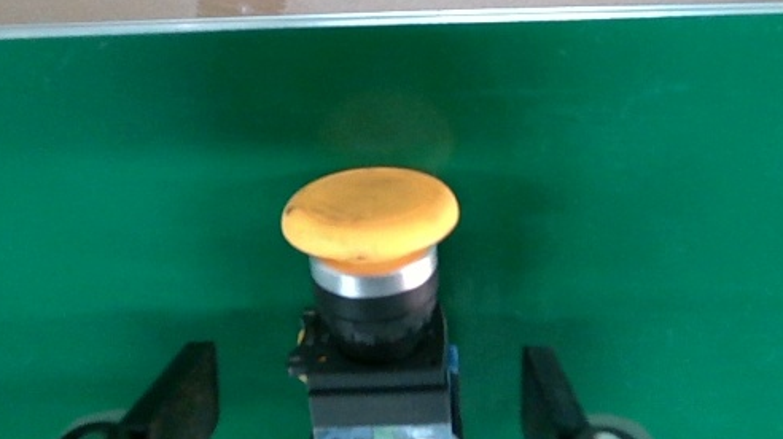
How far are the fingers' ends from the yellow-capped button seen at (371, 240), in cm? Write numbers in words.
six centimetres
